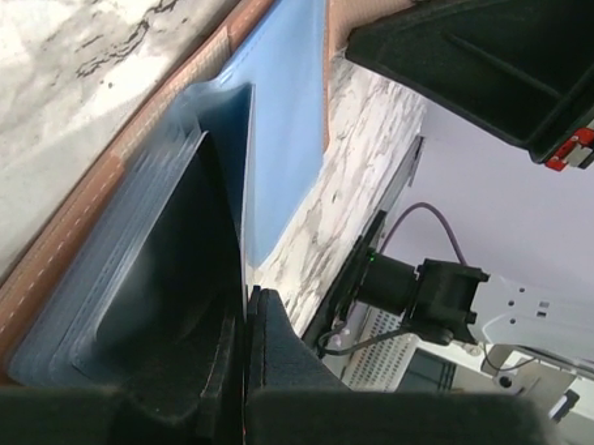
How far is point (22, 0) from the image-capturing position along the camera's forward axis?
0.242ft

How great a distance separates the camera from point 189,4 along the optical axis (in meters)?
0.114

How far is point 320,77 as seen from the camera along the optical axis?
0.183 metres

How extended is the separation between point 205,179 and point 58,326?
2.06 inches

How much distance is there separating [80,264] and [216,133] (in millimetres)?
49

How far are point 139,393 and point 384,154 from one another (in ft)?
1.512

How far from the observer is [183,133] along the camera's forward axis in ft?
0.372

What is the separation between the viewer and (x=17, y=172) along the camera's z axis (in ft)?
0.275

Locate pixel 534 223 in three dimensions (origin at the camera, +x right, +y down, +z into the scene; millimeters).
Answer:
(373, 2, 820)

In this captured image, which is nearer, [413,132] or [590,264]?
[413,132]

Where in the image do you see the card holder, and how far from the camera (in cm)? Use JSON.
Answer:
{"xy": [34, 289], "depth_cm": 9.0}

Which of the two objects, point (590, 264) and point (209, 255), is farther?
point (590, 264)

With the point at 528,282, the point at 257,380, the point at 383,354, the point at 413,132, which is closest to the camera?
the point at 257,380

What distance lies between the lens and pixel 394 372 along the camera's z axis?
1.049 meters

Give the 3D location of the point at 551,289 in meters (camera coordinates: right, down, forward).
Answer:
(0.423, 0.111, 0.865)

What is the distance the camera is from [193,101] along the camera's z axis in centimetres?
11.9

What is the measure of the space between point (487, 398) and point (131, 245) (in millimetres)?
78

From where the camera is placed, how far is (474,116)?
8.05 inches
